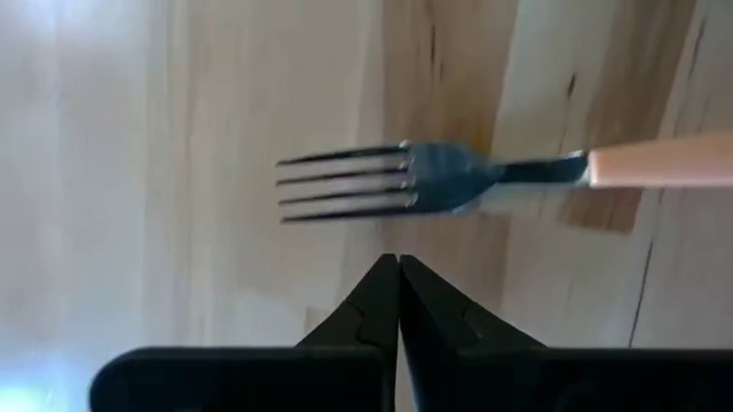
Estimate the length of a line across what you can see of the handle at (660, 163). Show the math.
Real span ≈ 1.3 cm
Endpoints: (660, 140), (660, 187)
Span in the image = 187 - 140 = 47 px
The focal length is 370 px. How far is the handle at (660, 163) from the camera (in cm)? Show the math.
Distance from the camera = focal length × real span / span in the image = 370 × 1.3 / 47 = 10.2 cm
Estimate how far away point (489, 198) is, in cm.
11.9
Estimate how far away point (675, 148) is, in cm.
10.4
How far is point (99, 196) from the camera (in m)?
0.161
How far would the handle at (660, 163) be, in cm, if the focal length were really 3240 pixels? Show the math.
Distance from the camera = focal length × real span / span in the image = 3240 × 1.3 / 47 = 89.6 cm
